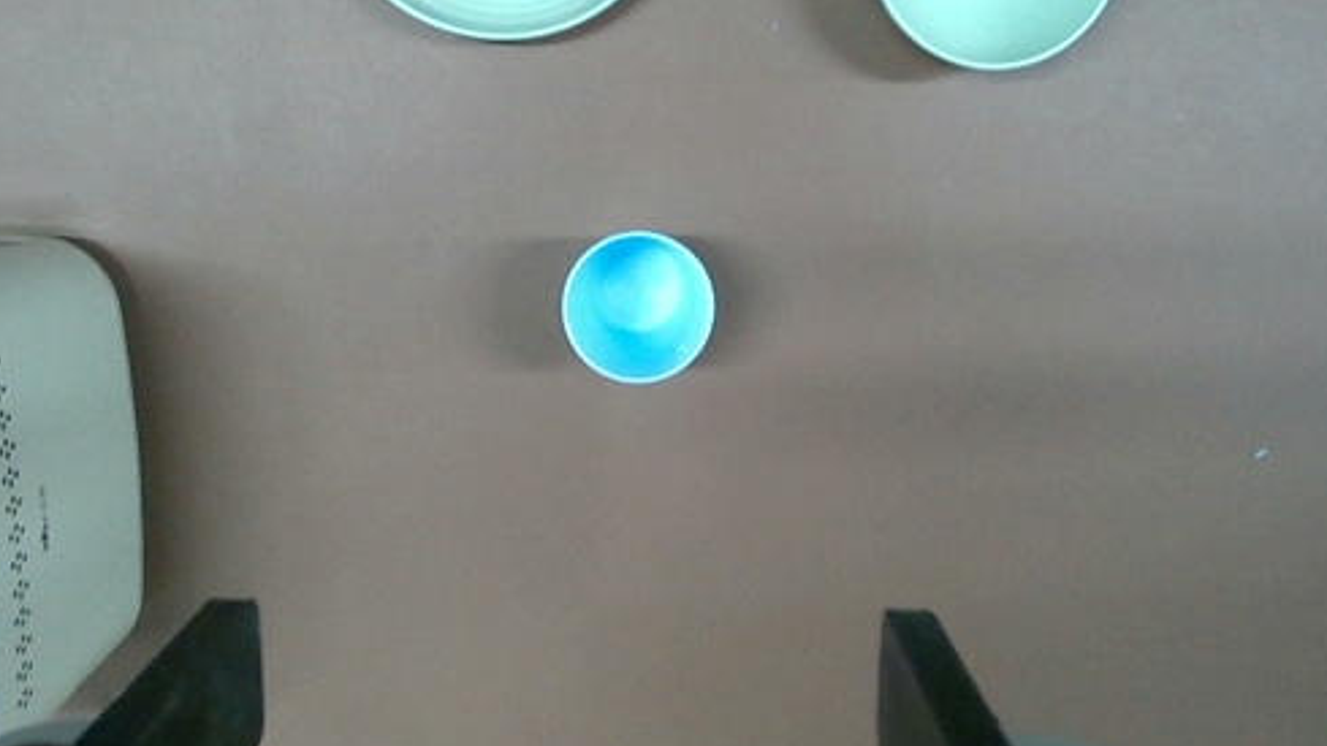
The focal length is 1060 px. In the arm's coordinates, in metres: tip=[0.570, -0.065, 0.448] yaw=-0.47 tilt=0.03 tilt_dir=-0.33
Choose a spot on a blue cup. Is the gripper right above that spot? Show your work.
Blue cup: at (639, 297)
Going straight down, the gripper lands at: (598, 314)
Error right in the picture ≈ 0.023 m
Error up in the picture ≈ 0.008 m
Picture right, in the arm's axes = (cos(yaw), sin(yaw)) = (cos(-0.47), sin(-0.47)) = (0.892, -0.453)
Picture up, in the arm's axes = (-sin(yaw), cos(yaw)) = (0.453, 0.892)
Move = error right × picture right + error up × picture up = 0.023 × (0.892, -0.453) + 0.008 × (0.453, 0.892) = (0.024, -0.003) m
Target = tip + move = (0.570, -0.065) + (0.024, -0.003) = (0.594, -0.068) m
Distance to move = √(0.024² + (-0.003)²) = 0.024 m
Lined up (within 0.02 m)? 0.024 ≥ 0.02, so no
